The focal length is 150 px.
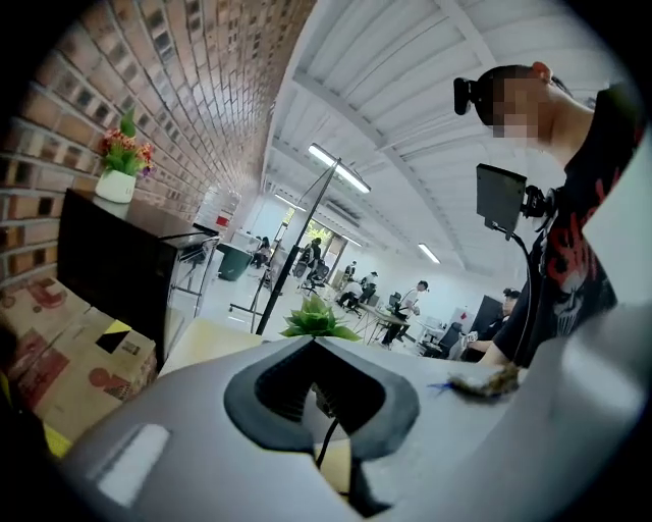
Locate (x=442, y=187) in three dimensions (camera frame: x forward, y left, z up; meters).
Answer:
(1.989, -1.824, 1.174)

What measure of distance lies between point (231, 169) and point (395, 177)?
8.325ft

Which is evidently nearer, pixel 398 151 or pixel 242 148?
pixel 242 148

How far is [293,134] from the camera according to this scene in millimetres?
2418

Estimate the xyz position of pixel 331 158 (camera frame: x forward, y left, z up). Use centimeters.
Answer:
(208.3, -5.0, 154.7)

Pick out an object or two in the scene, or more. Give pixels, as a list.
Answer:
- plant [318,321]

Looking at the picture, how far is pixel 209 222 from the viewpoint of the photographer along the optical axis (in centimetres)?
90.3

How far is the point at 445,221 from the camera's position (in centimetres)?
268.2

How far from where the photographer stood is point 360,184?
2410mm

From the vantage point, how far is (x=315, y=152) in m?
2.062

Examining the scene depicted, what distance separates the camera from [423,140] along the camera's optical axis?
4.733ft

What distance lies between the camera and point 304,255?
405.5cm

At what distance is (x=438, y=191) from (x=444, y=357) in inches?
139.85

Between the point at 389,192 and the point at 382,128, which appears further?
the point at 389,192

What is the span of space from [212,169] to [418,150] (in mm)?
2401

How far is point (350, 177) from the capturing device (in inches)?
92.85

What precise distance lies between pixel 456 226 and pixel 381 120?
2.582 meters

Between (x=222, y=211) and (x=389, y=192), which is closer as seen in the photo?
(x=222, y=211)
